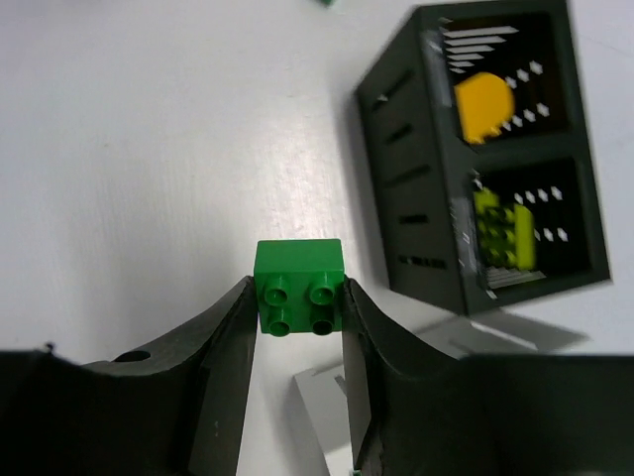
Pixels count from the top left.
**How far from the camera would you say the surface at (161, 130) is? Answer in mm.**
322 millimeters

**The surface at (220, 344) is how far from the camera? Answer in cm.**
8.6 centimeters

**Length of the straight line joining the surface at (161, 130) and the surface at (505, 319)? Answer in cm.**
32.9 centimeters

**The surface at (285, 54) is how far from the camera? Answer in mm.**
341 millimeters

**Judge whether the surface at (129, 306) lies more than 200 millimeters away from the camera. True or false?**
true

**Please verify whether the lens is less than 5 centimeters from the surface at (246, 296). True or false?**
false

